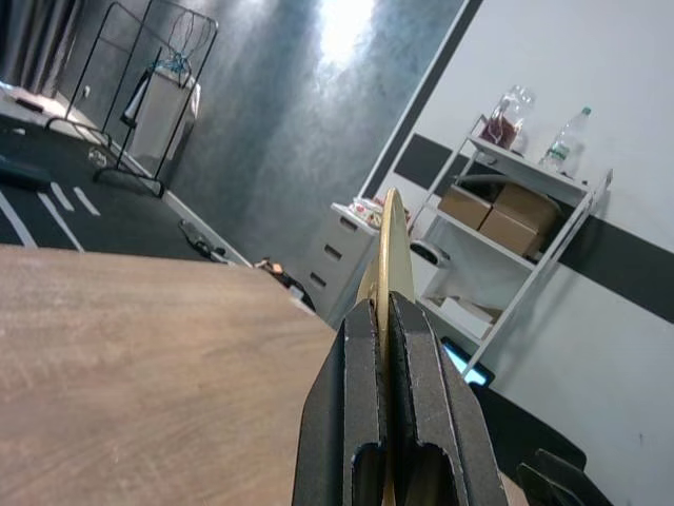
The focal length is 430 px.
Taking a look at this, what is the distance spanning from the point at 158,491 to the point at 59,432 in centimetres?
8.7

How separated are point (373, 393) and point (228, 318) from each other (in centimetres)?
57.3

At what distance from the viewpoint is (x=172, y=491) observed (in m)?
0.32

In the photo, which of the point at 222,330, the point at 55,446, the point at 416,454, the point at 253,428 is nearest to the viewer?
the point at 416,454

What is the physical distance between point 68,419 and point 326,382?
0.35 metres

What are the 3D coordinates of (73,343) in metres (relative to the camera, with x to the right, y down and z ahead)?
(-0.259, 0.091, 0.413)

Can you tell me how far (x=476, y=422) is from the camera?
0.07 m

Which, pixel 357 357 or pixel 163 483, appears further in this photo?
pixel 163 483

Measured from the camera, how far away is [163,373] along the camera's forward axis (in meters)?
0.44

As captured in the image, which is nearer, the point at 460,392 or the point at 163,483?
the point at 460,392

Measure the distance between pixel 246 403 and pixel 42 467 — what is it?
203 millimetres

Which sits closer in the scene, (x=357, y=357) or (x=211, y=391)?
(x=357, y=357)

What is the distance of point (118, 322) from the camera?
0.48 m

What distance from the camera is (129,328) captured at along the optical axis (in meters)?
0.48

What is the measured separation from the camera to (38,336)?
15.64 inches

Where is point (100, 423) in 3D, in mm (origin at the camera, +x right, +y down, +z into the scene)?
(-194, 141, 344)

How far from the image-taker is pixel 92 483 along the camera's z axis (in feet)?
0.97

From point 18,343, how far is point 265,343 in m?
0.29

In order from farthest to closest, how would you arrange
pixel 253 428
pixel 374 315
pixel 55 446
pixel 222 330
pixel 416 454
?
pixel 222 330
pixel 253 428
pixel 55 446
pixel 374 315
pixel 416 454

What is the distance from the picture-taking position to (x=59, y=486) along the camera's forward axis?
0.28 m

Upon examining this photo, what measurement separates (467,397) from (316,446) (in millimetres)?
28

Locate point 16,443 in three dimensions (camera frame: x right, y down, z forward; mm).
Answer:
(-224, 134, 296)

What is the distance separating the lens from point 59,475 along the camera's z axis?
29.0cm
